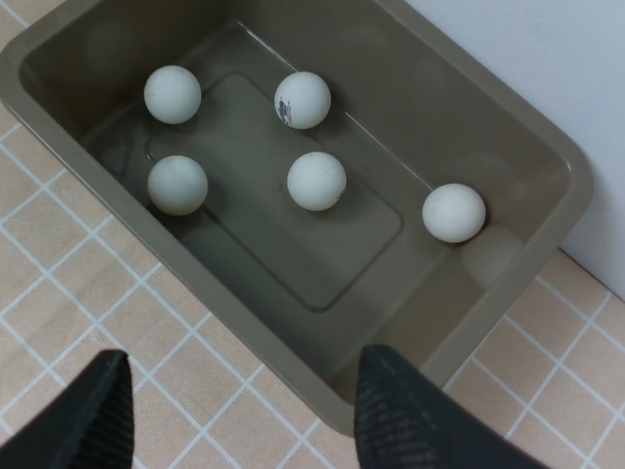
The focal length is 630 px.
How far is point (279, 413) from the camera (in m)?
0.40
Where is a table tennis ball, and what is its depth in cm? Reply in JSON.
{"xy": [303, 99], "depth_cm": 44.3}
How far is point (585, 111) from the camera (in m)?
0.37
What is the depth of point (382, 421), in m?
0.10
